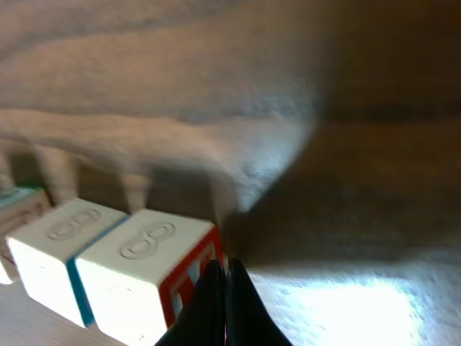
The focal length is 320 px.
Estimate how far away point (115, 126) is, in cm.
10.5
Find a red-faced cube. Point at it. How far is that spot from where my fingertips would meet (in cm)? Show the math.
Where the fingertips would meet: at (217, 285), depth ≈ 9.5 cm
Red-faced cube: at (141, 267), depth ≈ 8.2 cm
Forward = object depth - fingertip depth = 8.2 - 9.5 = -1.3 cm
Right of the fingertips ≈ -2.0 cm
Down from the fingertips ≈ -0.9 cm
Total distance = √(forward² + right² + down²) = √((-1.3)² + (-2.0)² + (-0.9)²) = 2.5 cm
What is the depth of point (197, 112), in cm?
8.7
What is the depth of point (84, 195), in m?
0.13
